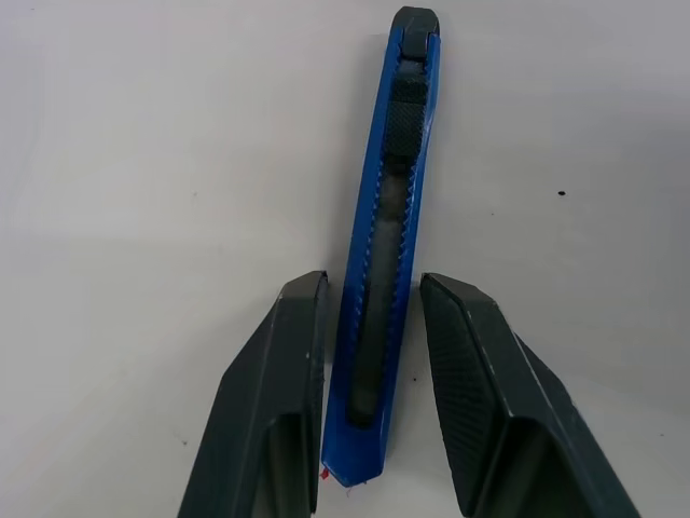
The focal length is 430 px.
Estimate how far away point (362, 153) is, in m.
0.118
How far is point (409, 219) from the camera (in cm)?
10.1
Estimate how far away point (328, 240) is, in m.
0.112
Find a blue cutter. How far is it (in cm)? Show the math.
Pixel: (386, 216)
Edge pixels: (352, 242), (412, 251)
Span in pixels = √((412 − 352)² + (251 − 242)²) = 61 px
Real span ≈ 1.4 cm
Distance from the camera = focal length × real span ÷ span in pixels = 430 × 1.4 ÷ 61 = 9.9 cm
